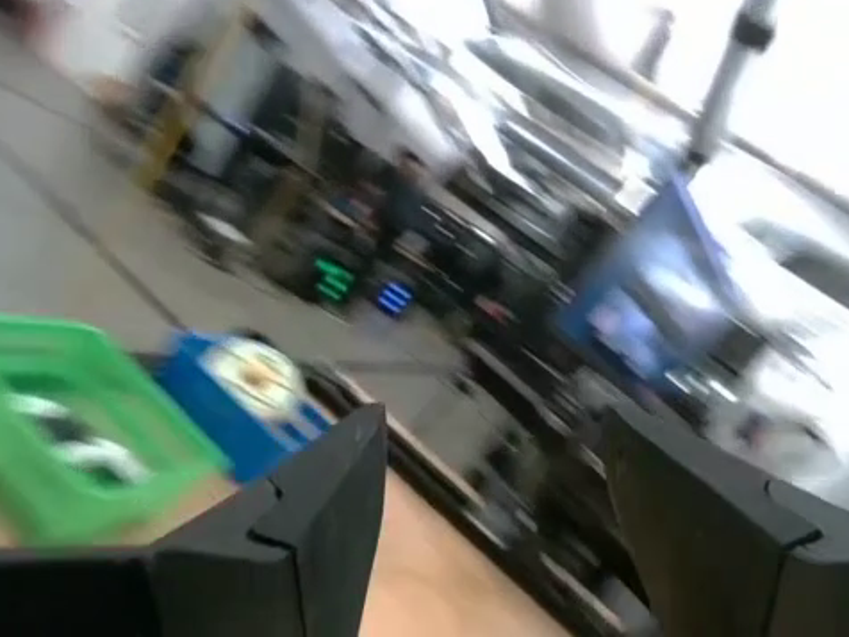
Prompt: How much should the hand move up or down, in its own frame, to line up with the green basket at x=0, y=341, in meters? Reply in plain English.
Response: It's 0.079 m down.

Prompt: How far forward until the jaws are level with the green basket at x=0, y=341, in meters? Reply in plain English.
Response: 0.236 m from the fingertips.

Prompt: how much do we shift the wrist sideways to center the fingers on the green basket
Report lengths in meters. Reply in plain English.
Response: It's 0.287 m to the left.

